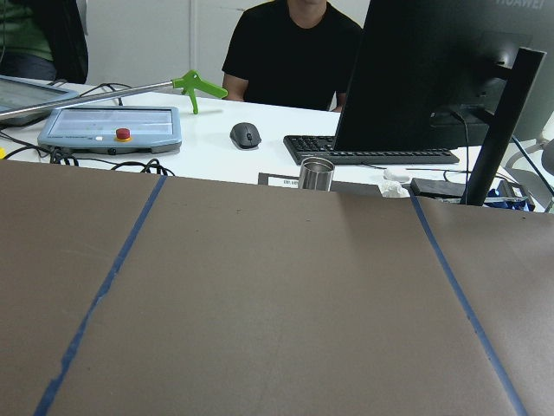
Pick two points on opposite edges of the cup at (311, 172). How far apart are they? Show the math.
Actual span: about 5.2 cm
Edge pixels: (300, 171), (331, 176)
Span in the image = sqrt((331 - 300)^2 + (176 - 171)^2) = 31 px
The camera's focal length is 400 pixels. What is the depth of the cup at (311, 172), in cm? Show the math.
Distance from the camera = focal length * actual span / span in the image = 400 * 5.2 / 31 = 67.1 cm
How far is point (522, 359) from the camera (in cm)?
39.9
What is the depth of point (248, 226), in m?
0.534
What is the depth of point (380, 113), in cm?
65.9
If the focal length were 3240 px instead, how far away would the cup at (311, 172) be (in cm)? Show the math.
Distance from the camera = focal length * actual span / span in the image = 3240 * 5.2 / 31 = 543.5 cm
